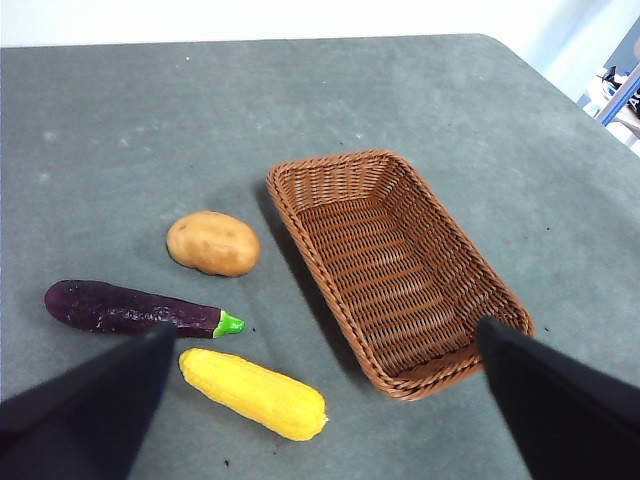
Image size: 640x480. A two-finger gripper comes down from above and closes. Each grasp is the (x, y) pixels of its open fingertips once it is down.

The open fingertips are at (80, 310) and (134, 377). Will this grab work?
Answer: No

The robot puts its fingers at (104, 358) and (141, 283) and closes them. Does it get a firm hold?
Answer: Yes

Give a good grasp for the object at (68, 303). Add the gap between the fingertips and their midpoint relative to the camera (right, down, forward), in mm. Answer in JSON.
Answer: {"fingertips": [[138, 355], [158, 288]], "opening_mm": 70, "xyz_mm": [-164, 73, 418]}

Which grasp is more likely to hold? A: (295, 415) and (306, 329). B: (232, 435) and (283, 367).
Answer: B

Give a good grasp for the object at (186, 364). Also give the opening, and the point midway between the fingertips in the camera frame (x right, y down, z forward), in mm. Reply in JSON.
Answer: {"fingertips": [[250, 442], [262, 362]], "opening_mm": 69, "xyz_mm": [-61, 138, 393]}

